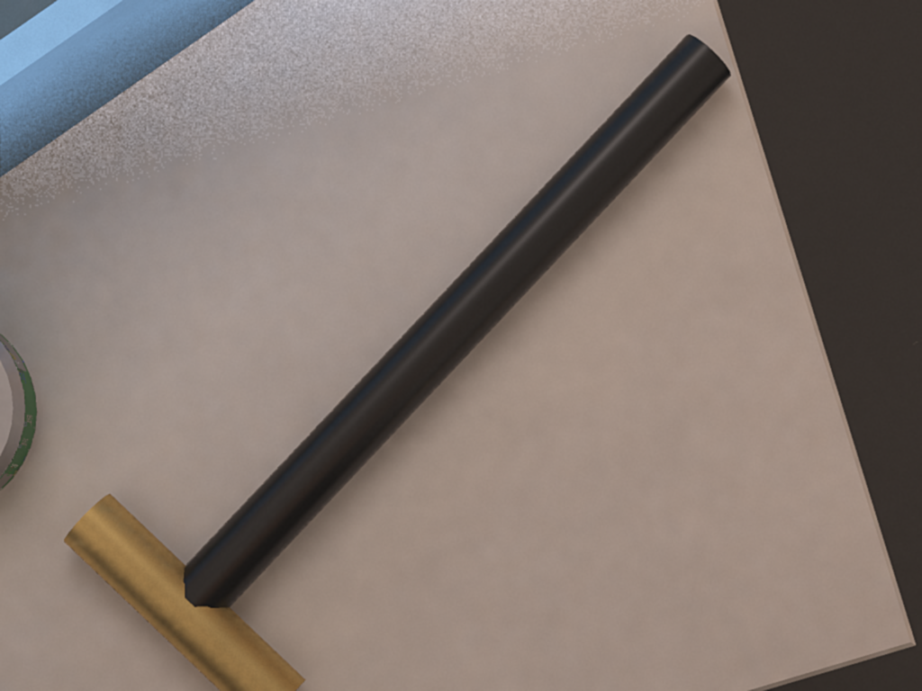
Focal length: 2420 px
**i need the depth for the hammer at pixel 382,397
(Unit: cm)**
97.6 centimeters.

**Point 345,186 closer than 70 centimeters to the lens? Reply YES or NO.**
NO.

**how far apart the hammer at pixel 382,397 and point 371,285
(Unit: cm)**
5.4 centimeters.

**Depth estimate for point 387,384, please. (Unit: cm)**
97.6 centimeters.

